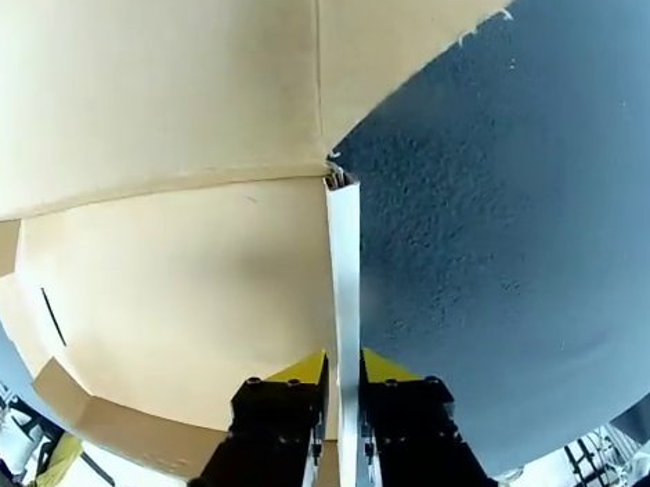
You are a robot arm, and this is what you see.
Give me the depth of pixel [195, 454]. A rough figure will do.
Roughly 0.12 meters from the viewpoint.
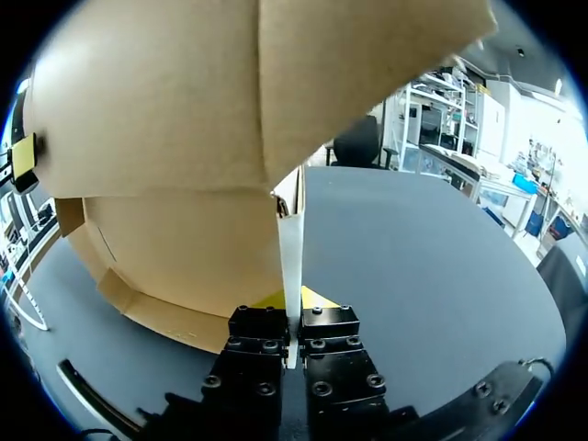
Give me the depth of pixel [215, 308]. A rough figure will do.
Roughly 0.14 meters from the viewpoint.
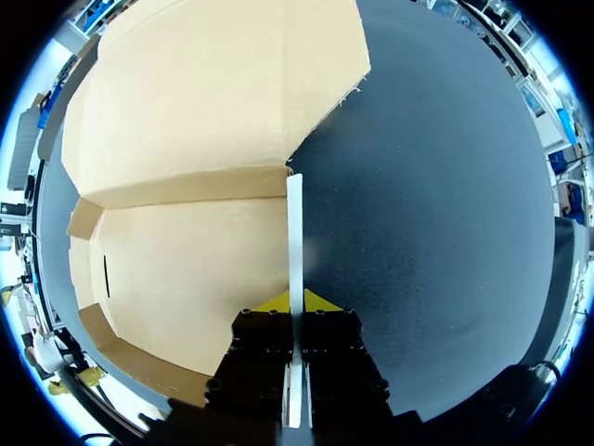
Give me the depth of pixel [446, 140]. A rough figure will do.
Roughly 0.11 meters from the viewpoint.
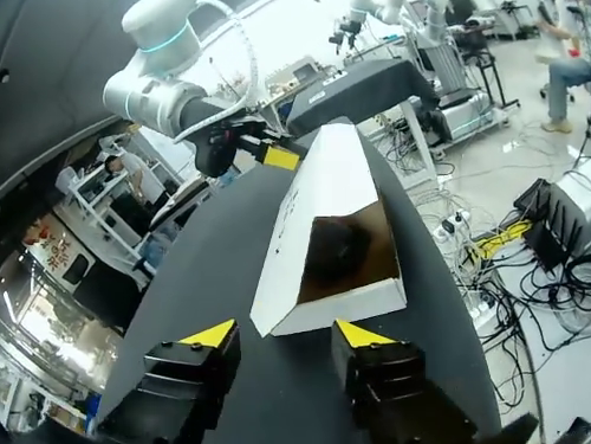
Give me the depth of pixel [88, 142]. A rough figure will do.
Roughly 2.98 meters from the viewpoint.
